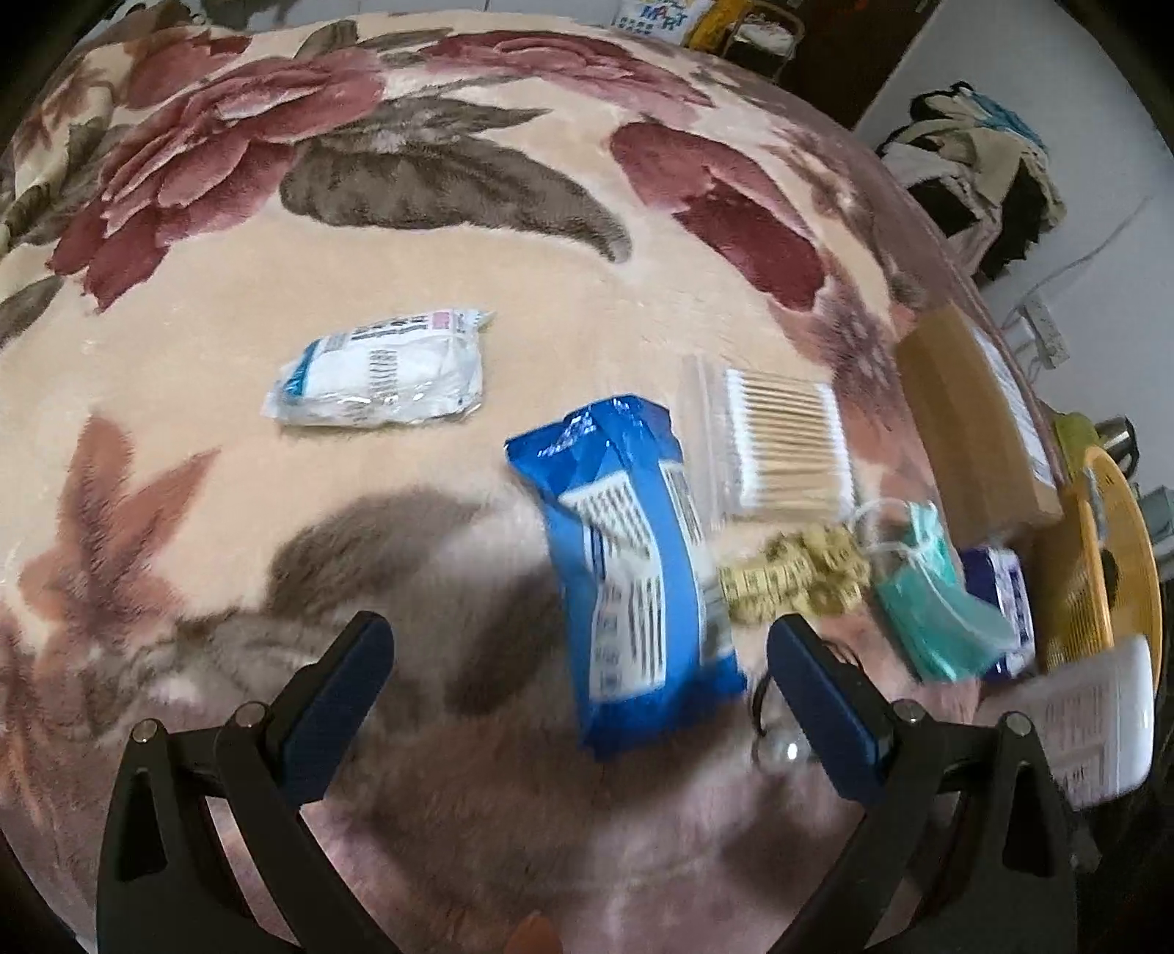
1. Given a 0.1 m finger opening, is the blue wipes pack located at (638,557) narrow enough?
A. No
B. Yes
B
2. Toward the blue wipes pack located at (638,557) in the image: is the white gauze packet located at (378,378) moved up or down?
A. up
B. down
B
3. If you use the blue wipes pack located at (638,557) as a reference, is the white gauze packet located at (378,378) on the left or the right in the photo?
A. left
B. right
A
